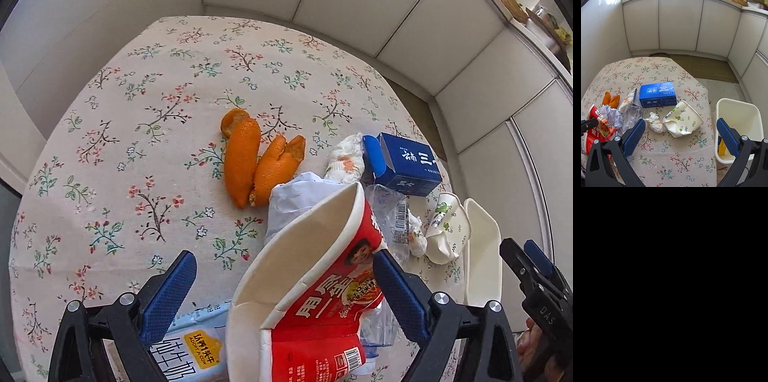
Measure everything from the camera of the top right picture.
Operator: If you measured from the camera, would the blue box @ (658, 95) or the white bin @ (739, 126) be closer? Tell me briefly.
Robot: It looks like the blue box is nearer.
Operator: If you measured from the camera, would the brown mat @ (705, 67) or the crushed floral paper cup @ (683, 119) be closer? Tell me briefly.
Robot: It looks like the crushed floral paper cup is nearer.
Operator: If you measured from the camera, would the spot at pixel (655, 58) or the spot at pixel (740, 81) be closer? Tell me briefly.
Robot: It looks like the spot at pixel (655, 58) is nearer.
Operator: If you measured from the camera, would the spot at pixel (716, 159) or the spot at pixel (737, 33) be closer? Tell me briefly.
Robot: It looks like the spot at pixel (716, 159) is nearer.
